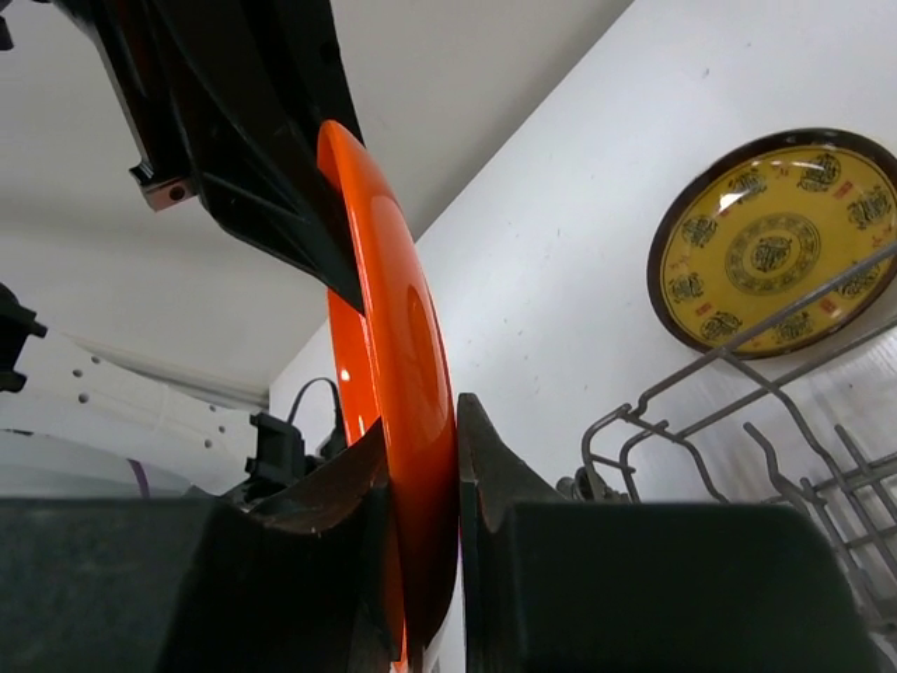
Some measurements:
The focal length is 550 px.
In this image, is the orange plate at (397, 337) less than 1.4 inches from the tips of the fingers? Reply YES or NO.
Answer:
NO.
